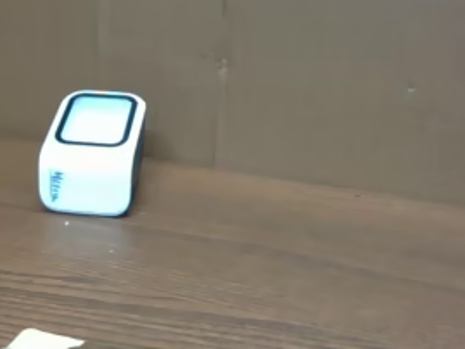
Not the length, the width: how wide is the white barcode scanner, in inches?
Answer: 3.7 inches.
